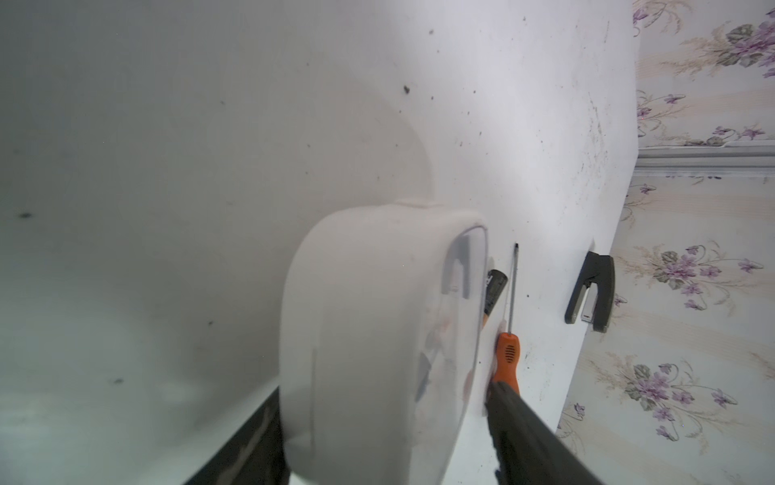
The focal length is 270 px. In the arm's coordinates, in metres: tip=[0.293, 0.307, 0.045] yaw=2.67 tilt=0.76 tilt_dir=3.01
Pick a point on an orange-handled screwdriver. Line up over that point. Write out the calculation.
Orange-handled screwdriver: pixel (507, 347)
Where the gripper would land: (336, 346)
Error right in the image ≈ 0.160 m
Error up in the image ≈ -0.065 m
Image right, in the arm's axes = (cos(yaw), sin(yaw)) = (cos(2.67), sin(2.67)) = (-0.891, 0.454)
Image up, in the arm's axes = (-sin(yaw), cos(yaw)) = (-0.454, -0.891)
Move = error right × image right + error up × image up = 0.160 × (-0.891, 0.454) + (-0.065) × (-0.454, -0.891) = (-0.113, 0.131) m
Goal = tip + move = (0.293, 0.307) + (-0.113, 0.131) = (0.180, 0.438) m
Distance to move = √((-0.113)² + 0.131²) = 0.173 m
Already lined up (within 0.02 m)? 0.173 ≥ 0.02, so no
